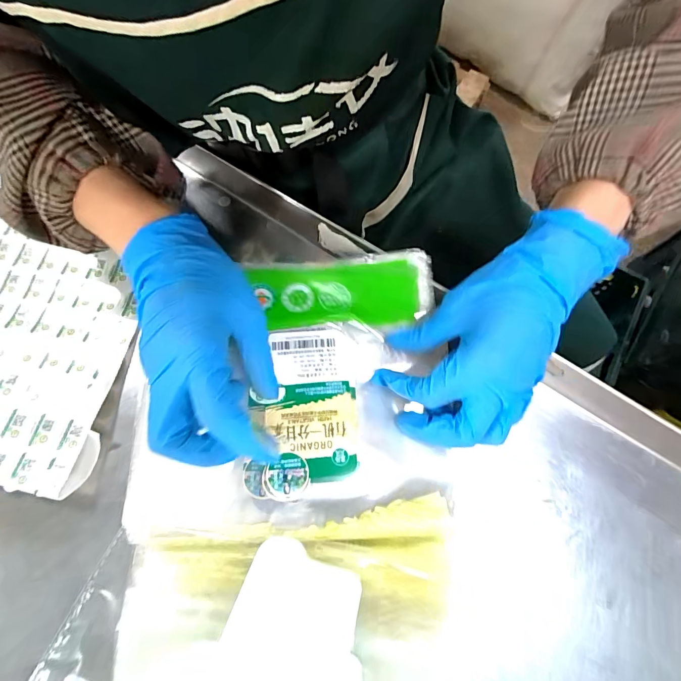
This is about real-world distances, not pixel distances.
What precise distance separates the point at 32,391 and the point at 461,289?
316 mm

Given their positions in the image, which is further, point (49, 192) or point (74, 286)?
point (74, 286)

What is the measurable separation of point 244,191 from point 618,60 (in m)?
0.291

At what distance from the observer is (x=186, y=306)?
0.203 meters

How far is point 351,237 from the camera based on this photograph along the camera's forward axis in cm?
30.6

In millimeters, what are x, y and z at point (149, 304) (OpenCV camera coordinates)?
(-109, -21, 216)

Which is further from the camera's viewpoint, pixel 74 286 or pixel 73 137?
pixel 74 286

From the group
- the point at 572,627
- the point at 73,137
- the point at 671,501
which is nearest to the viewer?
the point at 73,137

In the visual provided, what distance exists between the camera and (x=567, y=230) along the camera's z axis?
0.737 feet

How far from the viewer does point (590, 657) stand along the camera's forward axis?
9.68 inches

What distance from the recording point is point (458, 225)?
411mm

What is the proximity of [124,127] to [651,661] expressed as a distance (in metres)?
0.489

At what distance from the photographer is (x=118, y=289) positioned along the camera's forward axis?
0.313 meters

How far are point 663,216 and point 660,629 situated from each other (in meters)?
0.270

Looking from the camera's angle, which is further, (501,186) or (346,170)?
(501,186)

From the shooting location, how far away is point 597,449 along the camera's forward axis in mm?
294

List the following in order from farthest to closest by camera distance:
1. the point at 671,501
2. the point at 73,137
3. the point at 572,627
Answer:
the point at 671,501
the point at 572,627
the point at 73,137

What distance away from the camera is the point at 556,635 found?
24.8 cm

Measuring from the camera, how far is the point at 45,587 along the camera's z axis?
252 mm

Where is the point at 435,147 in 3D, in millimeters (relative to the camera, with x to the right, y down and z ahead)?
(99, -202, 396)

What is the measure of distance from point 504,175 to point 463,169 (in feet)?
0.158

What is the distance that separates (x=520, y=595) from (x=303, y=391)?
198 millimetres

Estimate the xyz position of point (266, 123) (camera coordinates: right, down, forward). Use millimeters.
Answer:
(-47, -137, 239)
